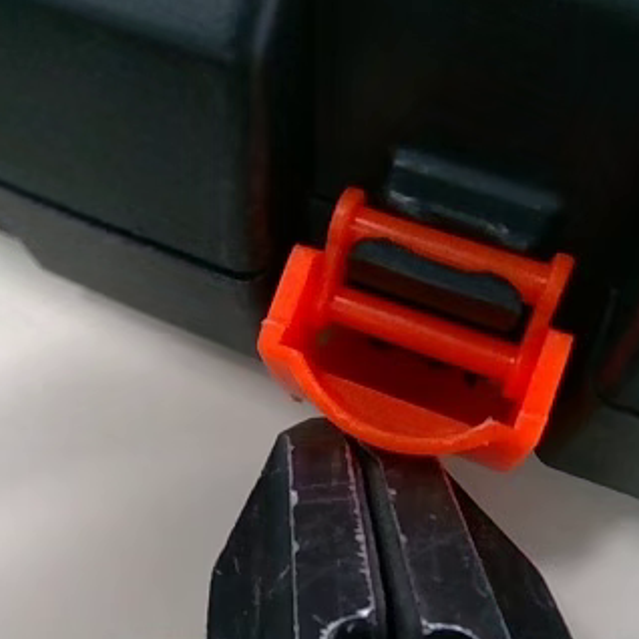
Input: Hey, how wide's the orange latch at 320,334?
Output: My estimate is 1.0 inches.
